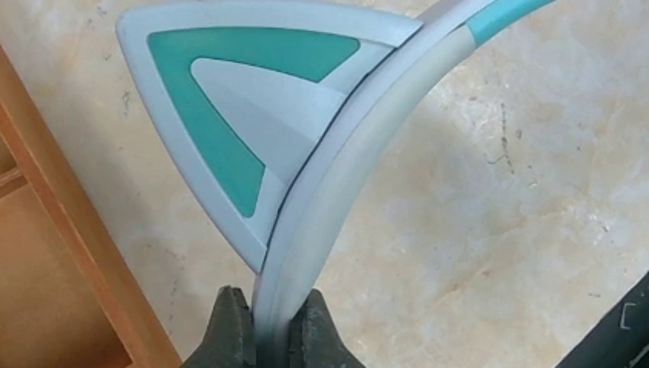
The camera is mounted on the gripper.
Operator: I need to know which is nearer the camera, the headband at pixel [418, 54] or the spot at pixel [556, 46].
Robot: headband at pixel [418, 54]
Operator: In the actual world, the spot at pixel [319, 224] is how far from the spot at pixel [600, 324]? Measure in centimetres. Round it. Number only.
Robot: 26
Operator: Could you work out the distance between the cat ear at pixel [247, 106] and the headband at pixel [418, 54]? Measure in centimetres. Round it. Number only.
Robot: 3
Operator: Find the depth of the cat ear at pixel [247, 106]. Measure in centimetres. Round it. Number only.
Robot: 12
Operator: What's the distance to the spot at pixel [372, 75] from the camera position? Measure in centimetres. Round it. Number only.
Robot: 12
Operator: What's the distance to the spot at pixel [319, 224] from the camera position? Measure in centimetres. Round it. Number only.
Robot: 12
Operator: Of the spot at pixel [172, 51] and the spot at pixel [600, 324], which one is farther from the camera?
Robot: spot at pixel [600, 324]
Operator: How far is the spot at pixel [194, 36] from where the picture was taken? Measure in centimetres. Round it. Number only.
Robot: 11
